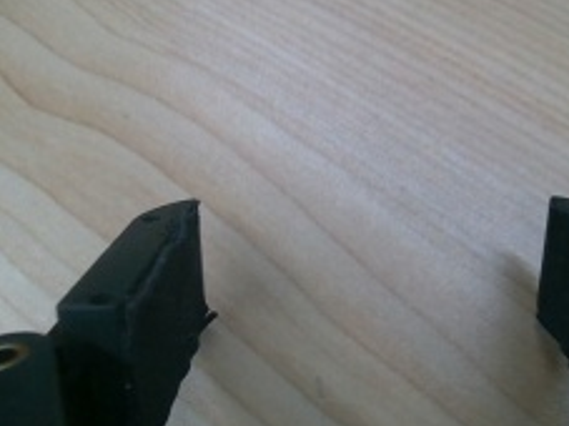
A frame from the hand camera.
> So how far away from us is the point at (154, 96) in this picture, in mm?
~134 mm
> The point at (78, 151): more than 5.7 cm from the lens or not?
yes
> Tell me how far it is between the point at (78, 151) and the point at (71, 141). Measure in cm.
~0.4 cm
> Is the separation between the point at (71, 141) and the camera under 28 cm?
yes
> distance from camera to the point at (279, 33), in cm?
~13.7 cm
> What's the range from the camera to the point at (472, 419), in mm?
~97 mm
